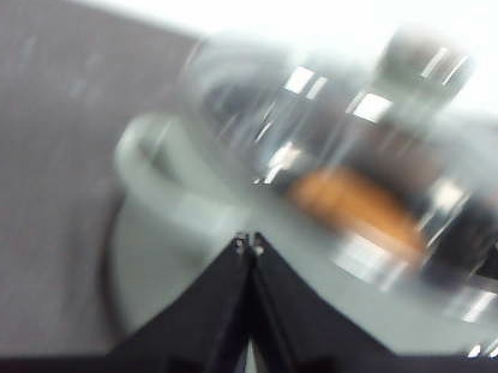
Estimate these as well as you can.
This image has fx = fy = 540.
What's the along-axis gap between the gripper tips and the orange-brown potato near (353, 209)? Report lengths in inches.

Something like 8in.

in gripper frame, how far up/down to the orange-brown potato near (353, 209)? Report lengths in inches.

Move 4in down.

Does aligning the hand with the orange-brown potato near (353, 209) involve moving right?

yes

